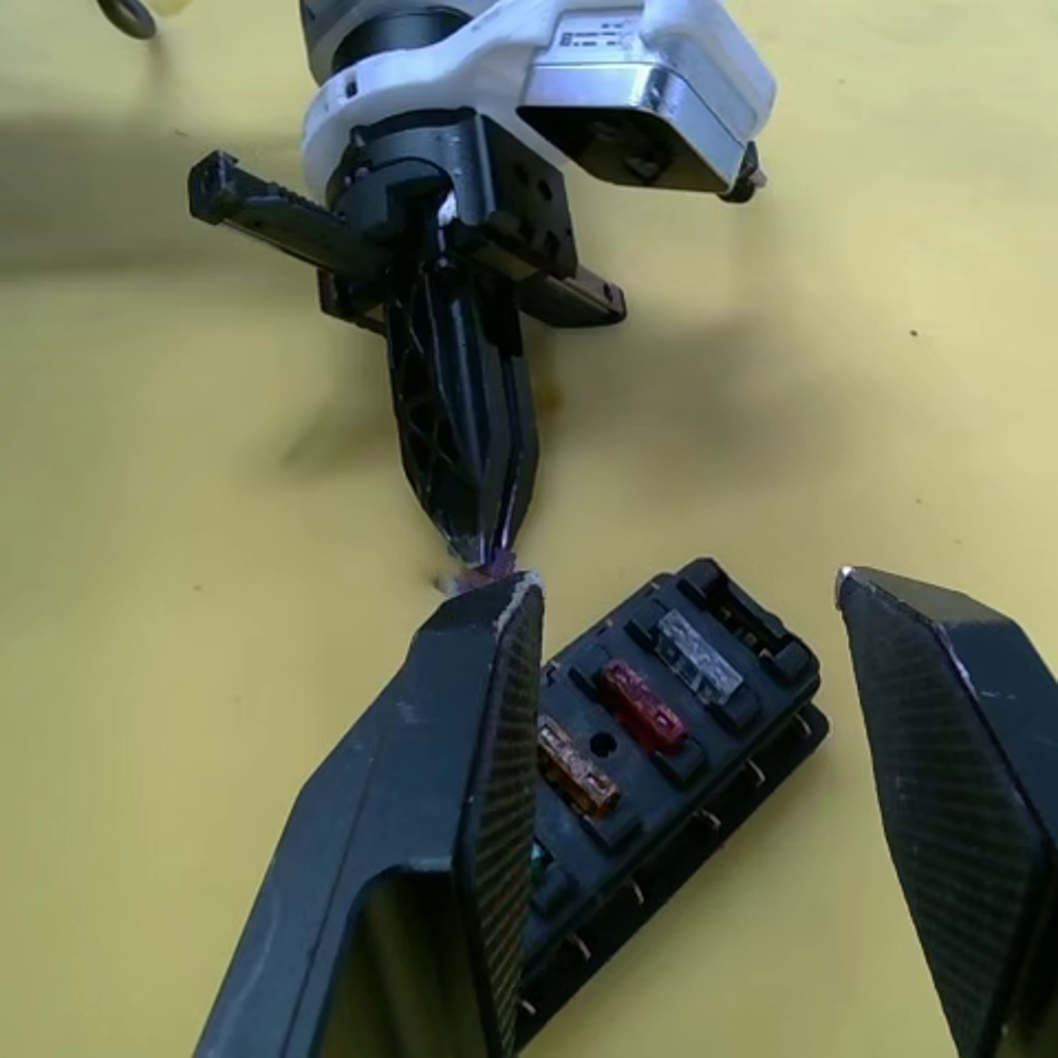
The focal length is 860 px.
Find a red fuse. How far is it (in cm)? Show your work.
Pixel: (629, 695)
Edge pixels: (602, 669), (677, 749)
Apparent size = sqrt((677 - 602)^2 + (749 - 669)^2) = 110 px
Real size: about 2.2 cm
Depth = focal length * real size / apparent size = 860 * 2.2 / 110 = 17.2 cm
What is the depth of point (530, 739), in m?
0.086
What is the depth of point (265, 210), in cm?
18.7
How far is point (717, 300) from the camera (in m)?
0.263
